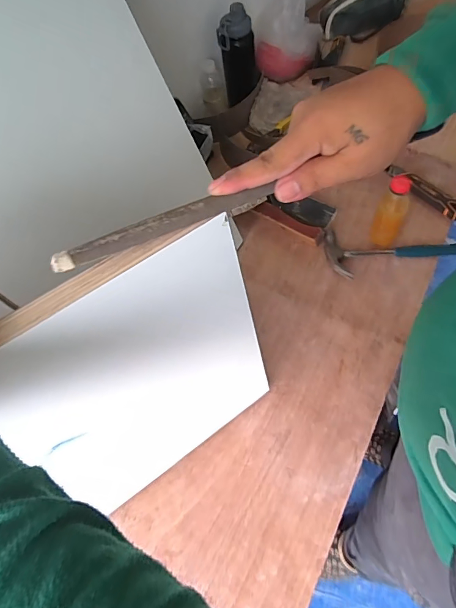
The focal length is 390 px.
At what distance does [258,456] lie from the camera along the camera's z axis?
65.7 centimetres

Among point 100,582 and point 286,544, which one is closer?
point 100,582

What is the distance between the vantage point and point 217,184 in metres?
0.272

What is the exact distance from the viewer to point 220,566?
1.979 feet

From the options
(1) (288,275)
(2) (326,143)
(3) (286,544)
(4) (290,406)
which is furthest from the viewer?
(1) (288,275)

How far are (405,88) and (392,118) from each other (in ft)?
0.087

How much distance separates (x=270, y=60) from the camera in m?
0.925

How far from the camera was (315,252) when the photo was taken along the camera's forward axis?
0.785 meters

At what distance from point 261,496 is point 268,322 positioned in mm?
264

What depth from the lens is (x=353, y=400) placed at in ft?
2.191

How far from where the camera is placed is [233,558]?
60.7cm

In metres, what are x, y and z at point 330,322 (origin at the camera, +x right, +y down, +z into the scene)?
(0.189, 0.024, 0.722)

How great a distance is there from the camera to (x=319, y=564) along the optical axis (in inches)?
23.62

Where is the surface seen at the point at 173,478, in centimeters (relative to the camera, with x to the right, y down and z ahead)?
(-7.9, 25.1, 65.6)

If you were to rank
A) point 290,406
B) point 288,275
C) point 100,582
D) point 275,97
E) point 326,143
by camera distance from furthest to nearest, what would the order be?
point 275,97 > point 288,275 > point 290,406 > point 326,143 > point 100,582

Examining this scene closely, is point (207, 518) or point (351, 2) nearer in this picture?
point (207, 518)

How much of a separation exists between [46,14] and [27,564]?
0.510 metres

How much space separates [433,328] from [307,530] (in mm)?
416

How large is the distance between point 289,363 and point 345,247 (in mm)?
264

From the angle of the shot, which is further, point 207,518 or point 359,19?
point 359,19

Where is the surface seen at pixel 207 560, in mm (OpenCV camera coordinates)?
(-25, 333, 607)

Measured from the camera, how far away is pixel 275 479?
2.107ft

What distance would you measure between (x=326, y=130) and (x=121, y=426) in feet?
1.792
